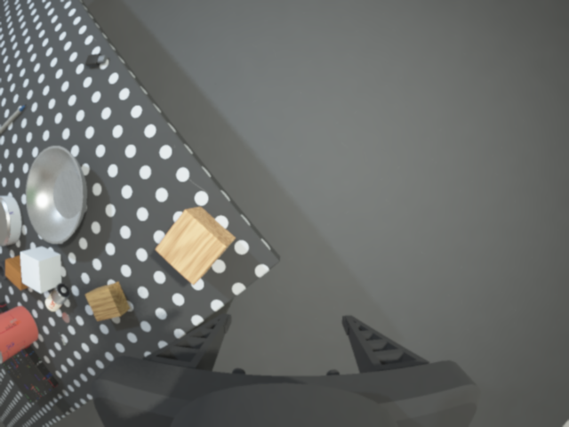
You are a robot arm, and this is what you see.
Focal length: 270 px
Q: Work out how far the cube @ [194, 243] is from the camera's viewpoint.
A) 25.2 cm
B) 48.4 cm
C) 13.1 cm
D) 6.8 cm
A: A
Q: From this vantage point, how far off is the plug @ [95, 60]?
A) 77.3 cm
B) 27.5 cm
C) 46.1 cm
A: B
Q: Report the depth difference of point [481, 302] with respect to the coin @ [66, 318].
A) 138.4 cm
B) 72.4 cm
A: B
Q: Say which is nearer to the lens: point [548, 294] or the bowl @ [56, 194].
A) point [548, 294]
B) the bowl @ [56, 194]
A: B
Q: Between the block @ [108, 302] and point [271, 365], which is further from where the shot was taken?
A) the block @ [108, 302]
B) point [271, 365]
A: B
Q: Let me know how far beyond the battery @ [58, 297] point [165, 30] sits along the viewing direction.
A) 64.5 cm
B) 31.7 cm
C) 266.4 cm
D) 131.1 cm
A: A
